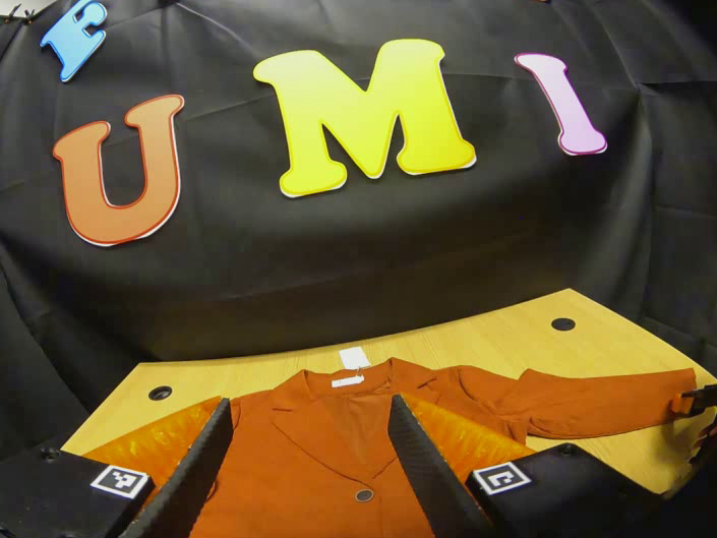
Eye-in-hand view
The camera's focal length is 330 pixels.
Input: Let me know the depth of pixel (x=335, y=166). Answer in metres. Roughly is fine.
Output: Around 0.51 metres.
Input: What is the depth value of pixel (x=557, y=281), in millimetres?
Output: I'd say 658 millimetres.
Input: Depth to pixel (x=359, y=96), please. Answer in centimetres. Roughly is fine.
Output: Close to 48 centimetres.
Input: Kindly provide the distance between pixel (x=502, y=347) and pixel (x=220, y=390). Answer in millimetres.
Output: Around 530 millimetres, point to point.
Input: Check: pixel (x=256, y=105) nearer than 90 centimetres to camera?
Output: Yes.
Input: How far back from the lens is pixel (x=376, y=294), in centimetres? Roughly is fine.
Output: 61 centimetres or so.
